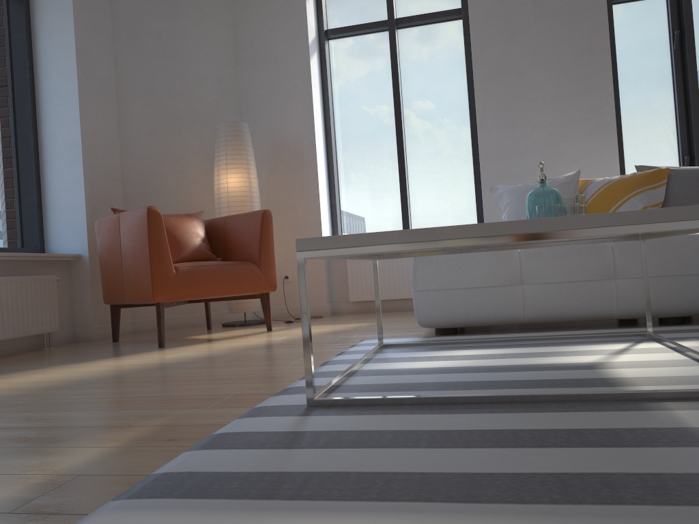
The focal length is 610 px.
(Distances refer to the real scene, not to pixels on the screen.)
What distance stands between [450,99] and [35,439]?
446 cm

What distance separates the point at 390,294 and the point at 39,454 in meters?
3.70

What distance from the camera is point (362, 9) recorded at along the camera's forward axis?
5.37m

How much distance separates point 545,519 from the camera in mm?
782

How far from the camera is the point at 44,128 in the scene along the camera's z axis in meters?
4.21

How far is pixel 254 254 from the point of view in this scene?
152 inches

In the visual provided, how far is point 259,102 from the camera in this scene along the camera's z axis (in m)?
5.08

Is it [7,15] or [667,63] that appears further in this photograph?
[667,63]

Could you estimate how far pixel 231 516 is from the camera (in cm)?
87

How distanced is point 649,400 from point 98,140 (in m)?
4.04

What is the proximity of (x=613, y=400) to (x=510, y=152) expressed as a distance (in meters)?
3.50

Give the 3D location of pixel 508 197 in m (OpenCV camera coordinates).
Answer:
(0.95, -0.39, 3.63)

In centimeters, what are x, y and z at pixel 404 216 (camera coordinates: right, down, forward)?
(47, -39, 516)

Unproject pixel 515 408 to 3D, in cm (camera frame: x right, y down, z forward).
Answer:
(38, 33, 138)

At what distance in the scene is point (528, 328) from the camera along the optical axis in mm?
3069

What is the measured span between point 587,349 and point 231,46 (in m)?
4.09

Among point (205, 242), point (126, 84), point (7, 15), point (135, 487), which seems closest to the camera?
point (135, 487)

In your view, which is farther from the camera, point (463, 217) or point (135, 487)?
point (463, 217)

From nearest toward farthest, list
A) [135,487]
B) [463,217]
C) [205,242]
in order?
[135,487], [205,242], [463,217]

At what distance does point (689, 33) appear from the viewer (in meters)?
4.68

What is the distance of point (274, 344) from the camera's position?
3.13m

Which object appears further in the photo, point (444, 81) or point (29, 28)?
point (444, 81)

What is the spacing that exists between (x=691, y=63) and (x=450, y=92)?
1.85m
